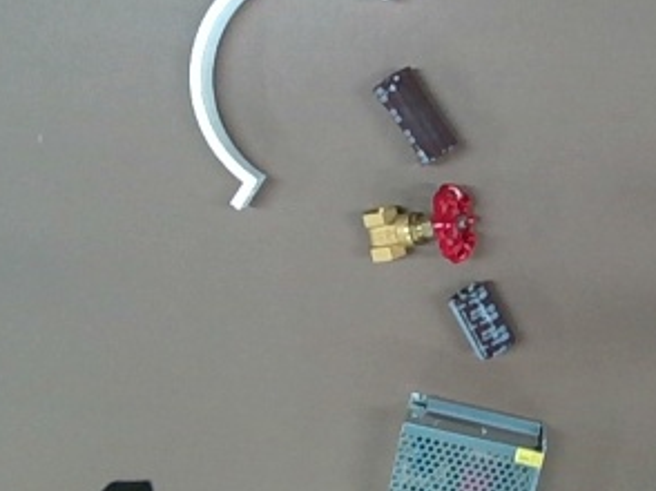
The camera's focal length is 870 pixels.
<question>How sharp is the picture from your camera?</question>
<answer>Slightly soft and grainy</answer>
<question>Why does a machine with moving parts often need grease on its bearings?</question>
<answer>Grease reduces friction and wear between the moving surfaces.</answer>
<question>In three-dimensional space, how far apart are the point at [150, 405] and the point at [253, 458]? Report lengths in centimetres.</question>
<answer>The point at [150, 405] and the point at [253, 458] sit about 8.6 centimeters from each other.</answer>
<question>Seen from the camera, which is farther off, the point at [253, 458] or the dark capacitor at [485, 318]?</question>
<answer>Given the point at [253, 458] and the dark capacitor at [485, 318], the farther one from the lens is the point at [253, 458].</answer>
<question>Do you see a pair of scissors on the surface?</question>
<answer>No, there are no scissors.</answer>
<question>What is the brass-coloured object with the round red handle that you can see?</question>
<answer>A gate valve</answer>
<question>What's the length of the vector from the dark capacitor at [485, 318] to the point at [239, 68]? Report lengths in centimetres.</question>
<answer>Taking depth into account, the dark capacitor at [485, 318] and the point at [239, 68] are 23.9 centimeters apart.</answer>
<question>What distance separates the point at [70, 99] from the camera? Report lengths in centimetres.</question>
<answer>The range from the camera to the point at [70, 99] is 63.7 centimeters.</answer>
